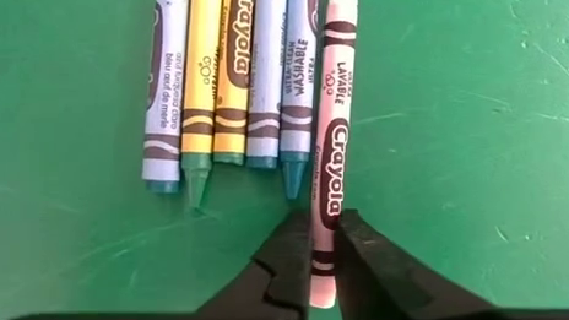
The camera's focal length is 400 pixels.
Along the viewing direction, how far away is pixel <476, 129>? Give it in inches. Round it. Looks like 4 inches.
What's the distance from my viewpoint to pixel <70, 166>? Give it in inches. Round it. 4 inches from the camera.
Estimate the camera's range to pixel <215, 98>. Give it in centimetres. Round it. Maybe 10 centimetres.
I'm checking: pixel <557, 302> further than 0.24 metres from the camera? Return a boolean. False
